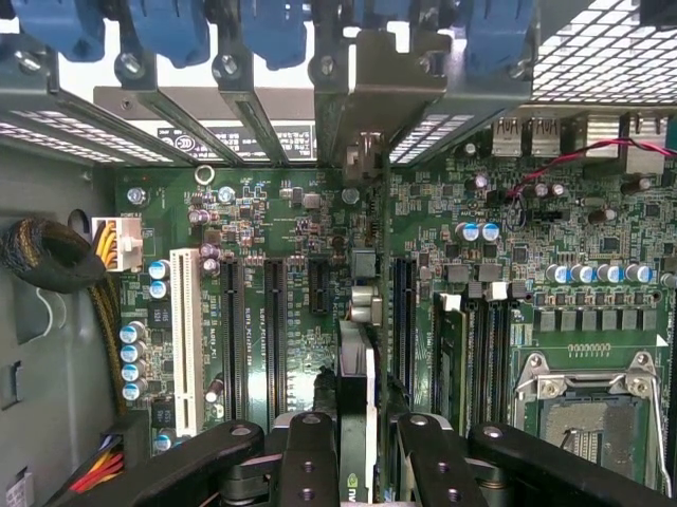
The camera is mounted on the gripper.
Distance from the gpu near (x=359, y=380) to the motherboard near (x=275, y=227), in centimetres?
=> 9.3cm.
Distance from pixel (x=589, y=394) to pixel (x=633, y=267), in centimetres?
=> 6.7cm.
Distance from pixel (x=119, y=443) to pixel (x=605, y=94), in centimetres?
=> 24.0cm.
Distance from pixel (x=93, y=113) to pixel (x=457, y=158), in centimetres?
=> 15.2cm.
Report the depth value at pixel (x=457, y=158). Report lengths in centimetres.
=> 19.8cm.
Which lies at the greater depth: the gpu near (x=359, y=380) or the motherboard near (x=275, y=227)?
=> The motherboard.
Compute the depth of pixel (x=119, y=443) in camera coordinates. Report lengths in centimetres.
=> 17.9cm.
